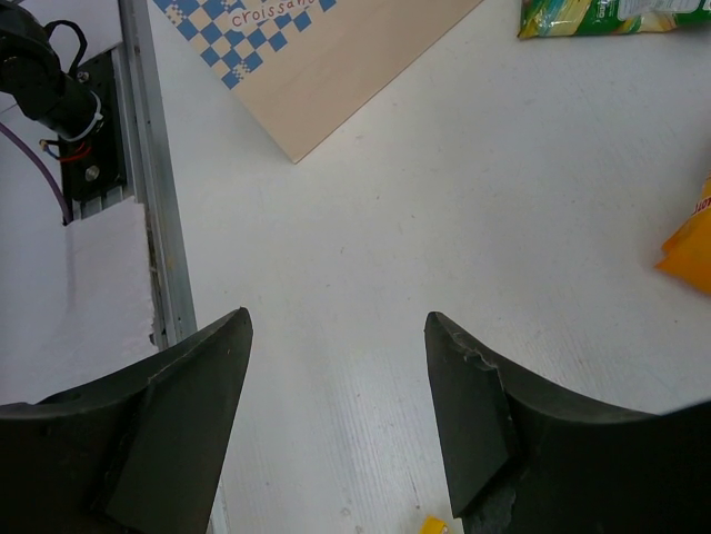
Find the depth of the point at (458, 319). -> 13.4 inches from the camera.
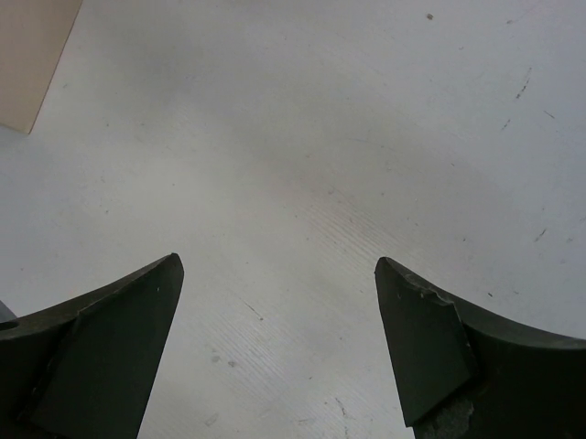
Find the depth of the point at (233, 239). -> 13.2 inches from the camera.
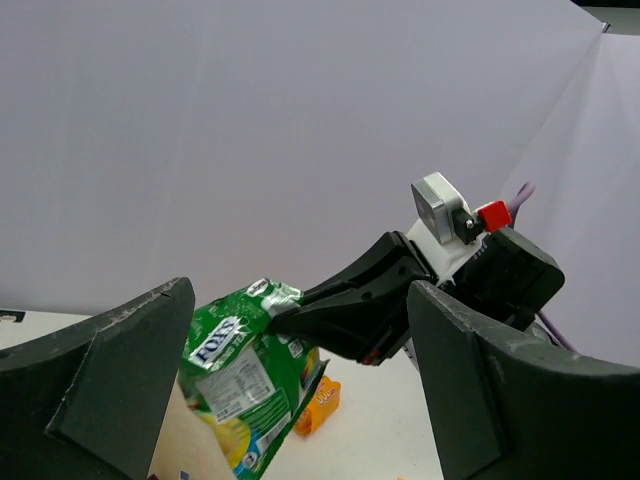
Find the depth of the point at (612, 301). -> 30.7 inches from the camera.
